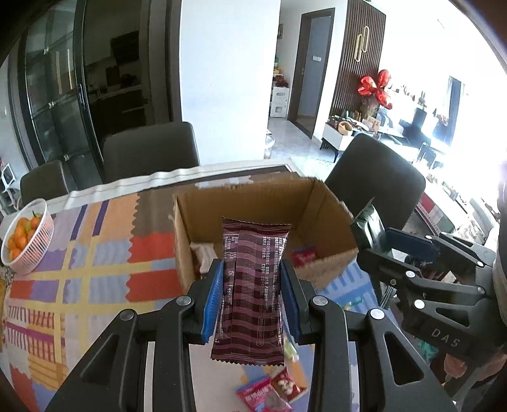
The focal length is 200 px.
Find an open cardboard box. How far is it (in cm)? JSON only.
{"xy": [263, 203], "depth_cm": 32.2}
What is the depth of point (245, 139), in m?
1.374
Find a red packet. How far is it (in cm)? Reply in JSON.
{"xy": [304, 257], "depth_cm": 33.9}
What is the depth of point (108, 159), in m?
0.557
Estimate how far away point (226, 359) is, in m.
0.098
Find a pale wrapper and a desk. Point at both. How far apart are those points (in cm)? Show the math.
Pale wrapper: pixel (204, 252), depth ~ 32.4 cm
Desk: pixel (95, 254), depth ~ 33.6 cm
Difference across the image ~ 28.0 cm
Depth difference = 33.6 - 32.4 = 1.2 cm
Straight-line distance = sqrt(difference across the image**2 + depth difference**2) = sqrt(28.0**2 + 1.2**2) = 28.0 cm
